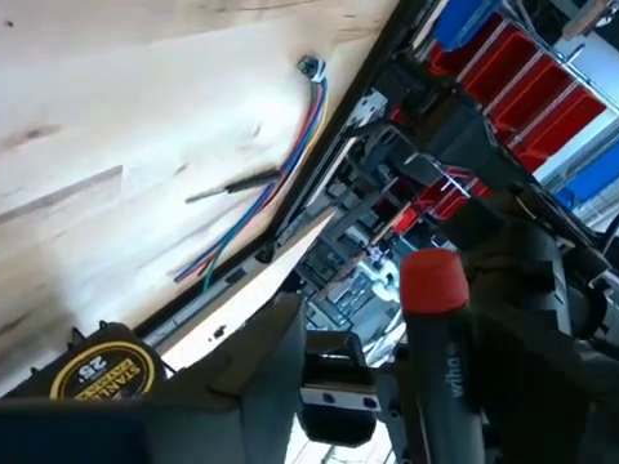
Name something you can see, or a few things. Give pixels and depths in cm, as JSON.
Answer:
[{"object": "screwdriver", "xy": [435, 282], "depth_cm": 8.3}]

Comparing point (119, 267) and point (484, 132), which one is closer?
point (119, 267)

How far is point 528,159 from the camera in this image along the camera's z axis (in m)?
3.27

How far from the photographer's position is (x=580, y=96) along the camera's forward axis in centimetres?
291.3

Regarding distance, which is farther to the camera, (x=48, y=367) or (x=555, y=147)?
(x=555, y=147)

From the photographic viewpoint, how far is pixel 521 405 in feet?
0.23

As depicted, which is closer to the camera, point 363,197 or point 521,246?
point 521,246

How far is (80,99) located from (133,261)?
0.750ft

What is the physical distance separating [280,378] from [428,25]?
20.22 inches

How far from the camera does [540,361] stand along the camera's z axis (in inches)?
2.56

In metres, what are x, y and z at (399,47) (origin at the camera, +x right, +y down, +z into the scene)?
(0.105, -0.216, 0.481)

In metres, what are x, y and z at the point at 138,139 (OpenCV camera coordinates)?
(-0.110, -0.060, 0.278)

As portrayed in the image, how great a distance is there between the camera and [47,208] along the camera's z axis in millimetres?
261

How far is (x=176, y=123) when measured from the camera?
295 mm

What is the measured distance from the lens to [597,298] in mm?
224

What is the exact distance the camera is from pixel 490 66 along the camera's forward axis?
3086 mm

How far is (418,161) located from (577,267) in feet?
12.65

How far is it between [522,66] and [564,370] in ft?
11.60
